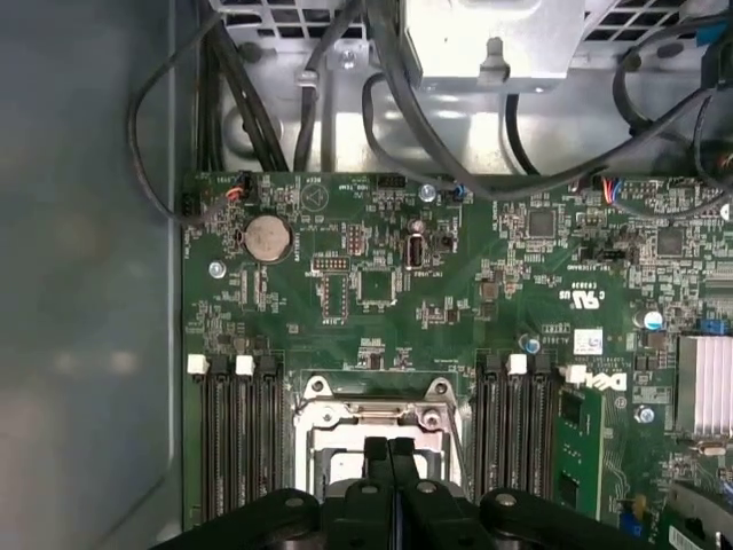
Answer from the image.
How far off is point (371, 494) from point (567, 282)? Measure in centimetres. 14.1 centimetres
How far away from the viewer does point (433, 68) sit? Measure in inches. 4.8 inches
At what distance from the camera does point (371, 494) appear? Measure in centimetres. 10.8 centimetres
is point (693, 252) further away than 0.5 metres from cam No
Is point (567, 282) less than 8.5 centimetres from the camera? No
